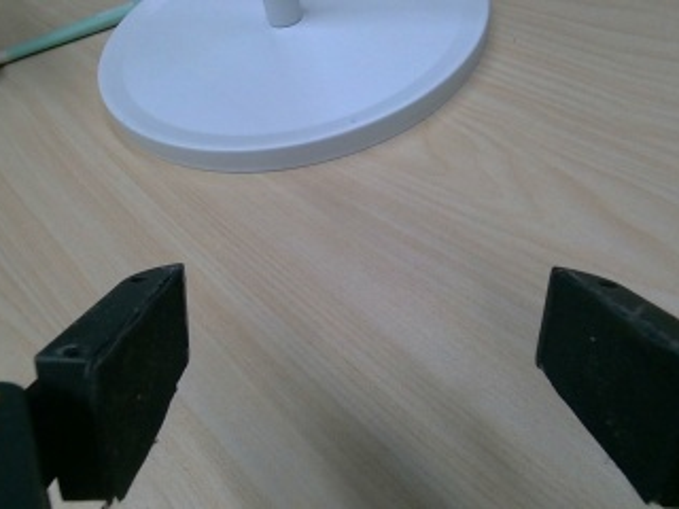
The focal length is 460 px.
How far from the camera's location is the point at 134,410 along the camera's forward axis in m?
0.069

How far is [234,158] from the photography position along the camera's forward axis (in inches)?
7.58

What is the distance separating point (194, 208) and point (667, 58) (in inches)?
8.42

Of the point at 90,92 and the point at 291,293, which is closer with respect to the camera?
the point at 291,293

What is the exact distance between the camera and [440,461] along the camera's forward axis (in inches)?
4.92

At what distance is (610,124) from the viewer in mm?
188

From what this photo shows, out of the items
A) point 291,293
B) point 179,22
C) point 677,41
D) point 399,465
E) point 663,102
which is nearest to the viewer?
point 399,465

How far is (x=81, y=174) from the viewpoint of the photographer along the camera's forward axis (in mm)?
210

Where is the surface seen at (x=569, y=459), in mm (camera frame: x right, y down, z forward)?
(60, 53, 122)

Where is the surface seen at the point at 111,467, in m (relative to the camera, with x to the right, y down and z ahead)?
(-0.032, 0.030, 0.063)

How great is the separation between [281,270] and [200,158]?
0.225ft

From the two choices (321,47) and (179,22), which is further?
(179,22)

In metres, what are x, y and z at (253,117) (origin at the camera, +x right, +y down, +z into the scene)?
(-0.038, -0.061, 0.203)

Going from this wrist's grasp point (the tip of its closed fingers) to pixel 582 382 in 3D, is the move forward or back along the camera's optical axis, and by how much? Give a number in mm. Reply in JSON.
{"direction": "back", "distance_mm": 28}

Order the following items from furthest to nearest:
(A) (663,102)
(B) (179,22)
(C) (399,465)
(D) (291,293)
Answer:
(B) (179,22) > (A) (663,102) > (D) (291,293) > (C) (399,465)

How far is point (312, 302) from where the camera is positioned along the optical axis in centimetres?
15.7

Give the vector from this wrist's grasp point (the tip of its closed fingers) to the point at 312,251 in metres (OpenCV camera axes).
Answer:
(-0.013, -0.008, 0.057)

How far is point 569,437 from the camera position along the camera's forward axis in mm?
125

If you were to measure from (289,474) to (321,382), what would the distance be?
2.7 centimetres

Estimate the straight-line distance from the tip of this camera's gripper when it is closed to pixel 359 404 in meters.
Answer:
0.044

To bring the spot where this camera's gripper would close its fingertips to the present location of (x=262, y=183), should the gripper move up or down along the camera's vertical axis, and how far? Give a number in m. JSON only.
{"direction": "up", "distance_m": 0.036}

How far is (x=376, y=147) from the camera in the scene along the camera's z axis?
19.7 centimetres

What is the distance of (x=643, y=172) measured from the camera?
6.76 inches

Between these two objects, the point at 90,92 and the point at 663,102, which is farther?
the point at 90,92

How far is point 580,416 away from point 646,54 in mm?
194

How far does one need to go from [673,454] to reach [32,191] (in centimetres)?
24.3

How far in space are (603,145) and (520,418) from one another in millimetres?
115
